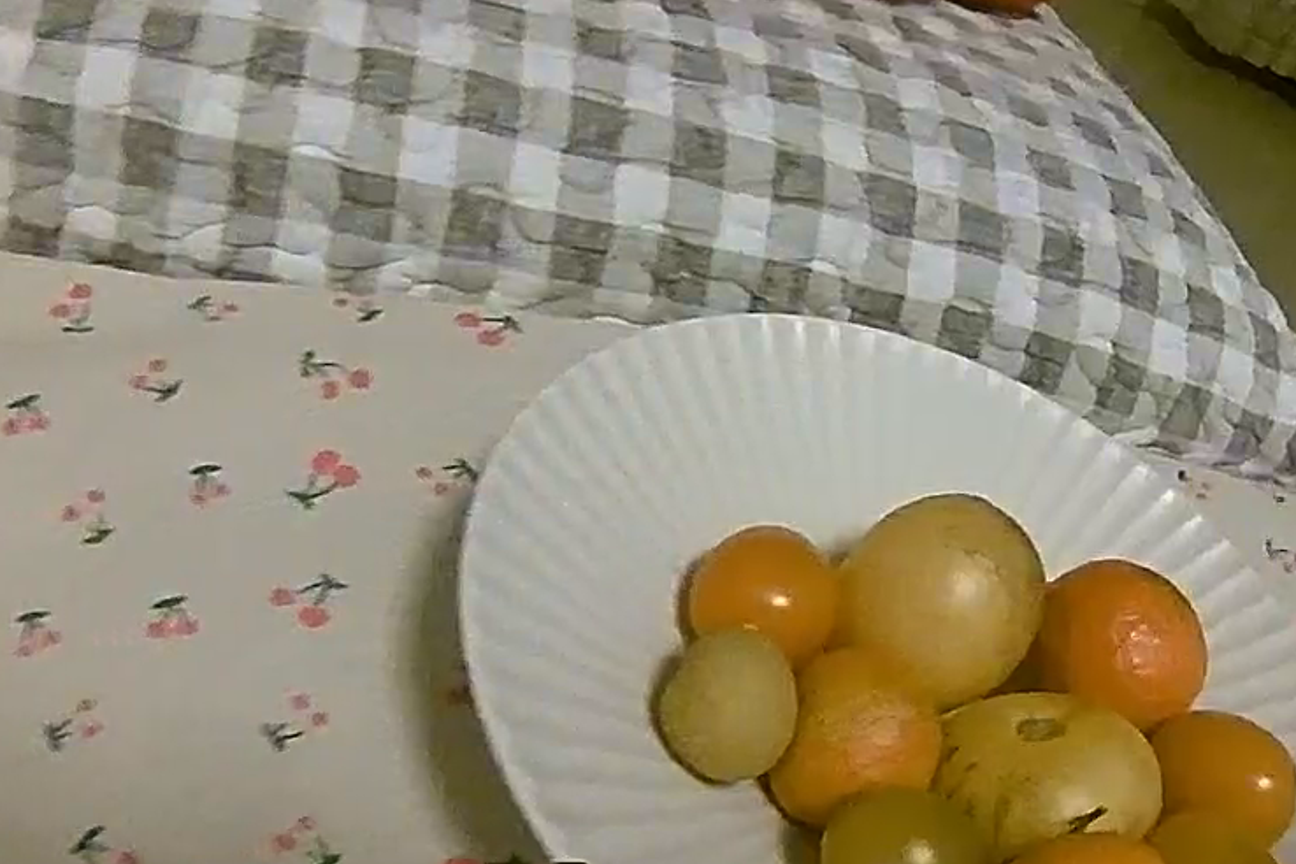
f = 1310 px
<question>With the camera held level facing north, which way from centre lies the pale yellow fruit at (x=938, y=590), west or east?</question>
<answer>East</answer>
<question>If this image were shown on a transparent display and viewed from its back, is the pale yellow fruit at (x=938, y=590) to the left or right of the small greenish-yellow round fruit at (x=724, y=710)?</question>
<answer>Left</answer>
